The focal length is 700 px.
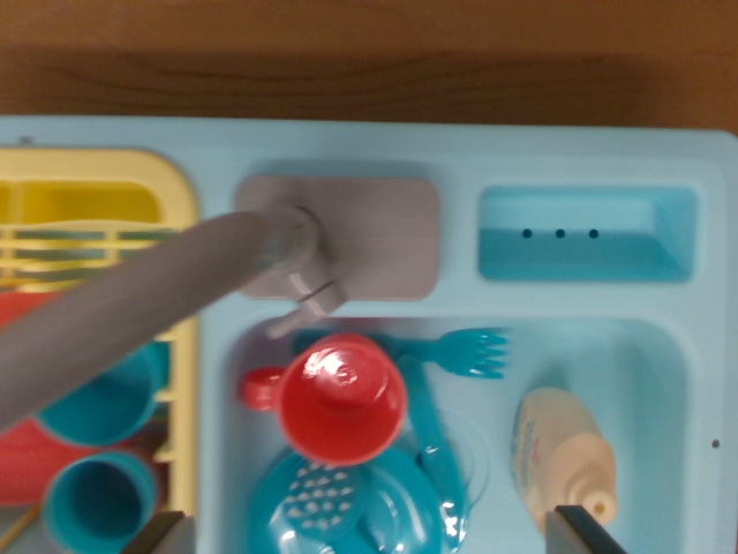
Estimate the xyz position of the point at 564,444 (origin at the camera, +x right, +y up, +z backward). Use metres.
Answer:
(0.078, -0.066, -0.292)

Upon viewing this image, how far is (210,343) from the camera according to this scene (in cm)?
29.3

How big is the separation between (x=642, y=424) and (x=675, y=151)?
13.4 centimetres

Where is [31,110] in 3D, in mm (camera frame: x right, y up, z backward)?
(-190, 97, -395)

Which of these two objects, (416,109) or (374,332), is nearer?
(374,332)

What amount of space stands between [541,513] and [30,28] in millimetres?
366

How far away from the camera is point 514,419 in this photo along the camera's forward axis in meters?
0.362

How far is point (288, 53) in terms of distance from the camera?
392mm

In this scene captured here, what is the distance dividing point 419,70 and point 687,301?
0.189m

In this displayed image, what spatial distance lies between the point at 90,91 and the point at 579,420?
309 millimetres

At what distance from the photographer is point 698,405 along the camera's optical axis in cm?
30.3

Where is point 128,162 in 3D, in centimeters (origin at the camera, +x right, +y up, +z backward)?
(-10.0, 5.0, -28.8)

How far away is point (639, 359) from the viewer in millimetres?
347

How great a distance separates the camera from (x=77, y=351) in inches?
5.27

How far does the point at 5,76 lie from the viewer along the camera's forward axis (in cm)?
39.4

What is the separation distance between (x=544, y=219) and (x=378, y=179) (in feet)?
0.325

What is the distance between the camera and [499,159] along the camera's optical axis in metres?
0.289

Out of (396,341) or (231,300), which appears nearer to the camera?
(231,300)

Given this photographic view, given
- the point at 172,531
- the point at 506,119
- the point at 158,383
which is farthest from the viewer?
the point at 506,119

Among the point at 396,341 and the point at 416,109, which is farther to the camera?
the point at 416,109

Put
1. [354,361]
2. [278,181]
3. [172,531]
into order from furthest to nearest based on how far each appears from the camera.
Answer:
[354,361] > [278,181] > [172,531]

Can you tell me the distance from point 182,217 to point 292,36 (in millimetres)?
152

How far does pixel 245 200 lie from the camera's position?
278 mm
